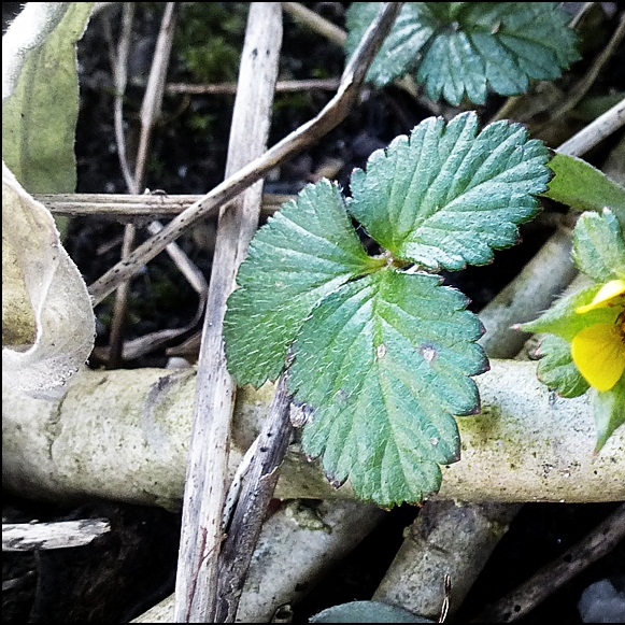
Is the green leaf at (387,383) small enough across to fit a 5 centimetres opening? yes
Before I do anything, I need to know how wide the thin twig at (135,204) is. I'd say 0.3 centimetres.
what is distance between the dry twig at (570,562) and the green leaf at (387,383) My estimate is 3.7 centimetres.
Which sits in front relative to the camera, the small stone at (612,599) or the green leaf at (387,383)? The nearer one is the green leaf.
